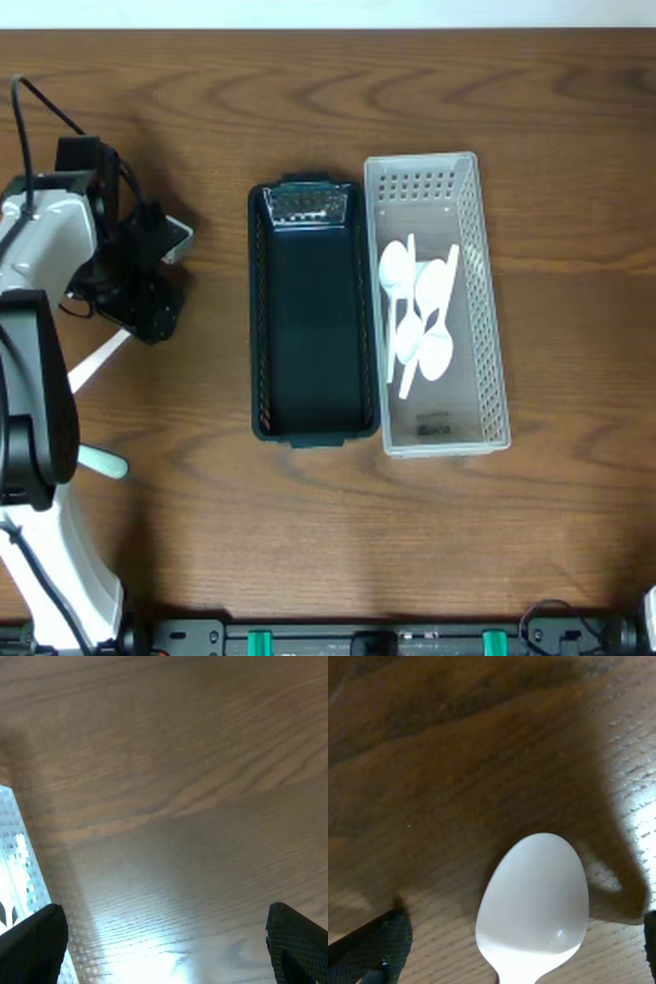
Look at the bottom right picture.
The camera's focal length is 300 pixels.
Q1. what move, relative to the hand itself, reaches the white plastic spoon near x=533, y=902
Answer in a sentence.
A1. It needs 0 cm to the right, 1 cm up and 0 cm back.

